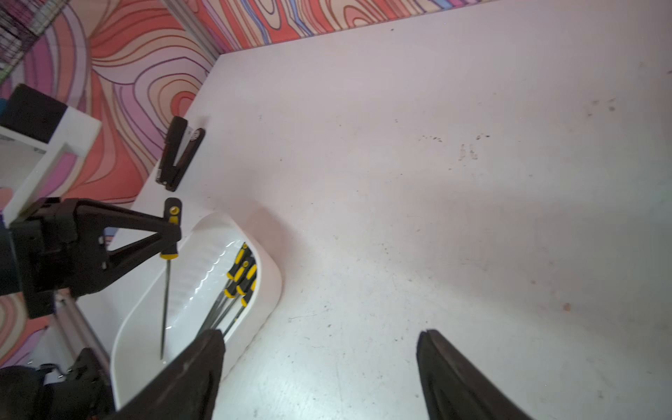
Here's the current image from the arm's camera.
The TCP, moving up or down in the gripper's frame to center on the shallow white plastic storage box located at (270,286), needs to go 0.117 meters down.
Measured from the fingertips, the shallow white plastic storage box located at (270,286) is 0.203 meters away.
